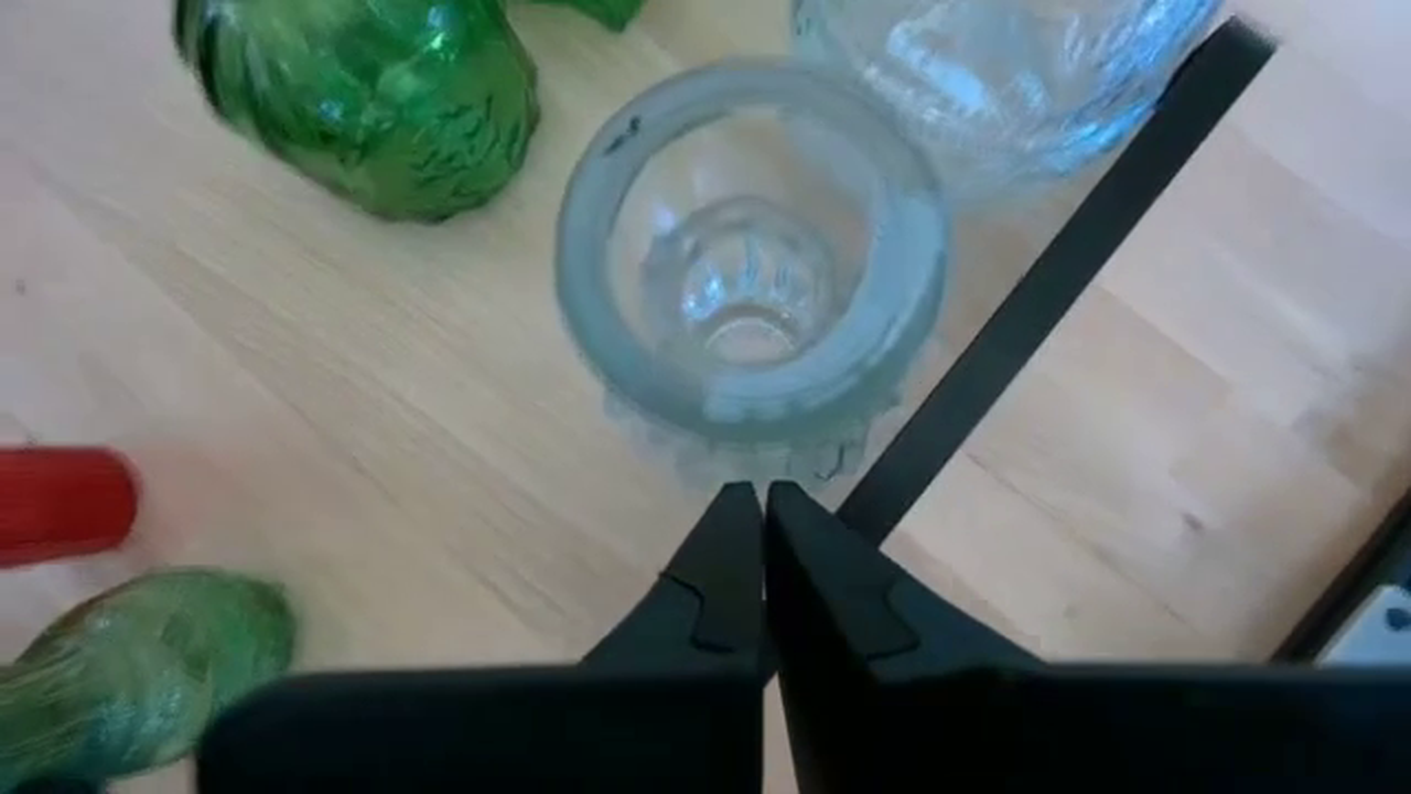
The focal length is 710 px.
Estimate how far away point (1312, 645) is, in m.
0.289
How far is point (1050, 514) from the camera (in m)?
0.312
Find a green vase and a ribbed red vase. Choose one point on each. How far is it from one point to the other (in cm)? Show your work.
Green vase: at (164, 649), depth ~ 25.9 cm
Ribbed red vase: at (67, 486), depth ~ 30.5 cm
Difference in the image plane ~ 9.4 cm
Depth difference = 30.5 - 25.9 = 4.6 cm
Distance = sqrt(difference in the image plane**2 + depth difference**2) = sqrt(9.4**2 + 4.6**2) = 10.5 cm
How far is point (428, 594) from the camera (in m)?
0.326
